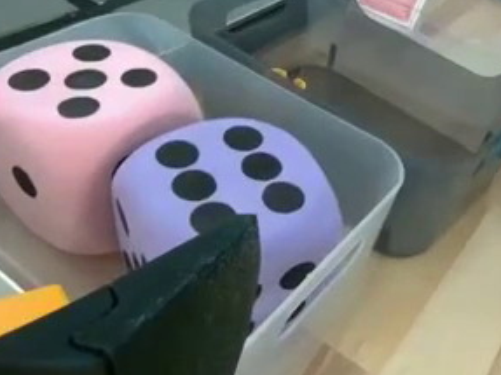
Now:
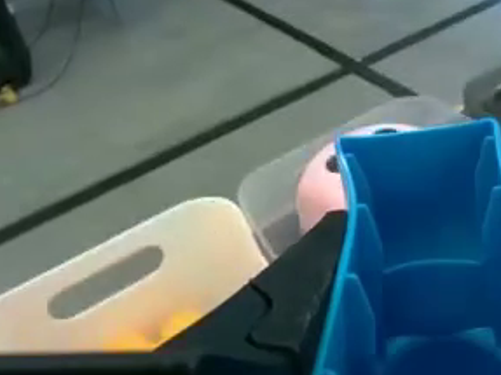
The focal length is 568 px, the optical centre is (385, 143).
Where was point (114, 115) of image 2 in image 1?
out of view
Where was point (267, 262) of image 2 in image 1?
out of view
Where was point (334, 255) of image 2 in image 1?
on the gripper
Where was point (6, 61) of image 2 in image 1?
out of view
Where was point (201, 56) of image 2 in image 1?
out of view
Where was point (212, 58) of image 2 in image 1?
out of view
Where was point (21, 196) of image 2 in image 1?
out of view
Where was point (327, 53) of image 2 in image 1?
out of view
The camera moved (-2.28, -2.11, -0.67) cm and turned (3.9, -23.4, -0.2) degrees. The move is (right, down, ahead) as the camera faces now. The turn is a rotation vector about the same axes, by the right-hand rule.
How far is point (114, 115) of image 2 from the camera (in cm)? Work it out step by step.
Match in image 1: out of view, so can't triangulate
Estimated depth ~ 217.4 cm
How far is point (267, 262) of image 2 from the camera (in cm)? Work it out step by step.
Match in image 1: out of view, so can't triangulate
Estimated depth ~ 29.0 cm
